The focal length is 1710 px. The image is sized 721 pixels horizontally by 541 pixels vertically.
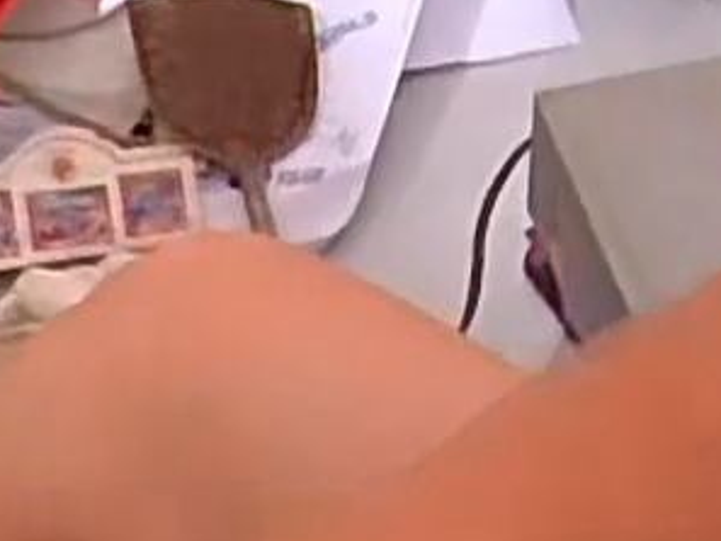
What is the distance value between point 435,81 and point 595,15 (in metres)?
0.107

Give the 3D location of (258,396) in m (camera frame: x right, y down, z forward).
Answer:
(-0.032, 0.040, 0.544)

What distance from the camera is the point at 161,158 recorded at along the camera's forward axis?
2.750 ft

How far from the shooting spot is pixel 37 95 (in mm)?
844

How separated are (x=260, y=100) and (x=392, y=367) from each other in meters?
0.344

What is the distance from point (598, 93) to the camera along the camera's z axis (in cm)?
73.6

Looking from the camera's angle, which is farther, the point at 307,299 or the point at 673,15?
the point at 673,15

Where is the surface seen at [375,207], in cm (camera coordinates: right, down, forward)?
(0.8, -3.2, 86.4)

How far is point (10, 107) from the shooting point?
0.838m

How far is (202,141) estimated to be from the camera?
84.9cm

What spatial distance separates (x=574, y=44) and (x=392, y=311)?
0.435 m

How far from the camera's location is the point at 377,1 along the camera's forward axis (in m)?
0.911

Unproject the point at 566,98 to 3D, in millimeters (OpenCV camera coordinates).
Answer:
(89, -74, 732)

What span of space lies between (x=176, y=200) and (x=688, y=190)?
0.256 metres

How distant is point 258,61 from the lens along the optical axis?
87.0cm

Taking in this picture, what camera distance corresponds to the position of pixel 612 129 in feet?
2.368

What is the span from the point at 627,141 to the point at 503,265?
0.143 metres

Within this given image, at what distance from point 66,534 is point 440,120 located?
1.473 ft

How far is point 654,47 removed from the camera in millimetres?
970

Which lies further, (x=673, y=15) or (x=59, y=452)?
(x=673, y=15)
